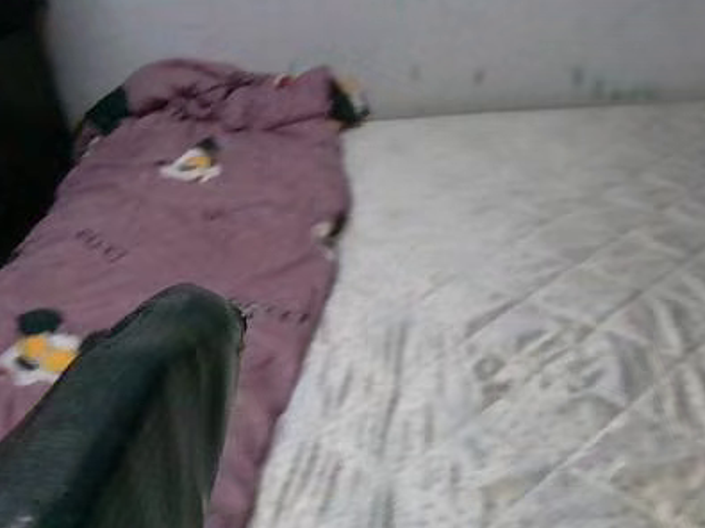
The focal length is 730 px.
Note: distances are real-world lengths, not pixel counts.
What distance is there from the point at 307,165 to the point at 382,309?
37.0 cm

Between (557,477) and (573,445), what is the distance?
1.56 inches

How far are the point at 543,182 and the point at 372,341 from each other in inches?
17.10

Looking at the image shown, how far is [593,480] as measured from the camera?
1.780 feet

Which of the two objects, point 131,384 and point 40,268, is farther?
point 40,268

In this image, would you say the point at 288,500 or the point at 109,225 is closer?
the point at 288,500

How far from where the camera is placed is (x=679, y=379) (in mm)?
629

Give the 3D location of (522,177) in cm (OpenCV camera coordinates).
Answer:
(25.6, -12.9, 106.5)

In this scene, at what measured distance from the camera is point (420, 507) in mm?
547

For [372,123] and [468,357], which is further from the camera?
[372,123]

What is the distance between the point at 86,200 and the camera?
1070mm

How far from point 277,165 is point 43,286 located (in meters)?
0.371

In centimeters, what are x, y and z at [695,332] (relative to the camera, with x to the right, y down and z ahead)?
(34.2, 6.8, 68.6)

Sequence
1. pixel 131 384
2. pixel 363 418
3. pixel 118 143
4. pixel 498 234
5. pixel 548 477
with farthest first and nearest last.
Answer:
pixel 118 143
pixel 498 234
pixel 363 418
pixel 548 477
pixel 131 384

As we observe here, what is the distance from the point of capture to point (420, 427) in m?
0.626

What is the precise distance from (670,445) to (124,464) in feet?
1.917

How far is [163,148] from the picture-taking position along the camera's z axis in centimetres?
117.6

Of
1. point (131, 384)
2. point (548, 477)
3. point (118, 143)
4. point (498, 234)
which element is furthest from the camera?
point (118, 143)

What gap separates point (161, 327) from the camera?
0.267 ft

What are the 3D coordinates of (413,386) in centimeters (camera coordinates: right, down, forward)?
(5.9, 11.6, 67.7)

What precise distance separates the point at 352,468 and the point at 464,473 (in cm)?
9.4

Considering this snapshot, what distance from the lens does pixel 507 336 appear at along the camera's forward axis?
0.723m

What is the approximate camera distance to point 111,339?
3.15 inches
